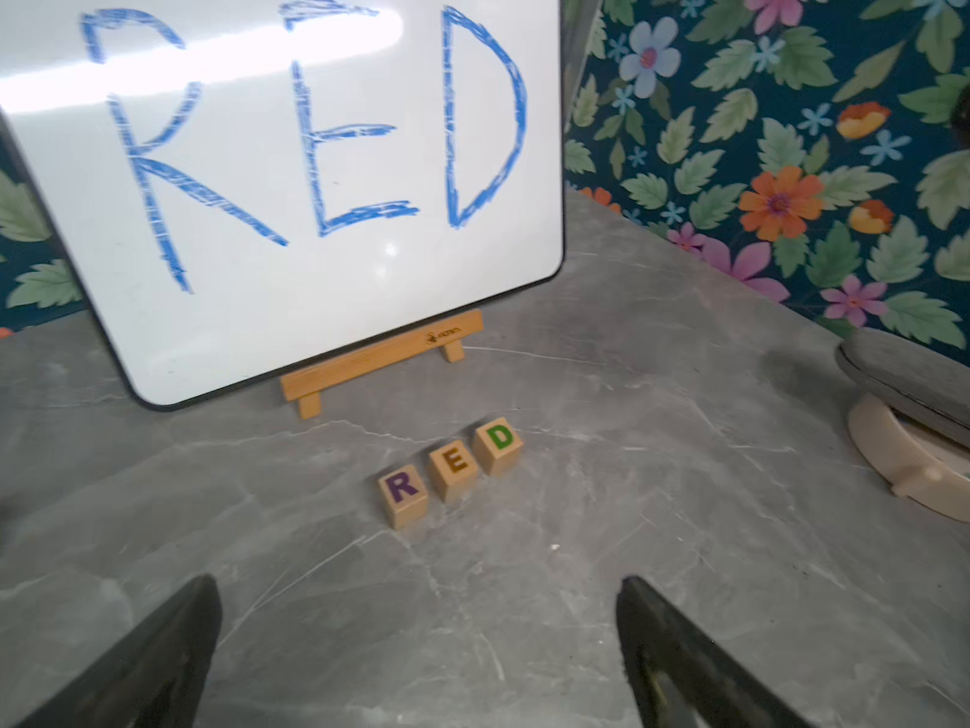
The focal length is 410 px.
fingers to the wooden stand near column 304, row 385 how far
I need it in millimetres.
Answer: Roughly 263 millimetres.
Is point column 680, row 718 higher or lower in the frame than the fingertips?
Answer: In the frame, point column 680, row 718 appears lower than the fingertips.
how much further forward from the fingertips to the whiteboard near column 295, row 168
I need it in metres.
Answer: Close to 0.273 metres.
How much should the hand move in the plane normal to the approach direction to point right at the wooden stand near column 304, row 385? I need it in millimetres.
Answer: It's 100 millimetres to the left and 77 millimetres down in the gripper's frame.
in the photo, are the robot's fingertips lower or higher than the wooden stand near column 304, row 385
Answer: The robot's fingertips are lower in the photo.
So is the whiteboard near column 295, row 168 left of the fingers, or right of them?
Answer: Left, judging by the image.
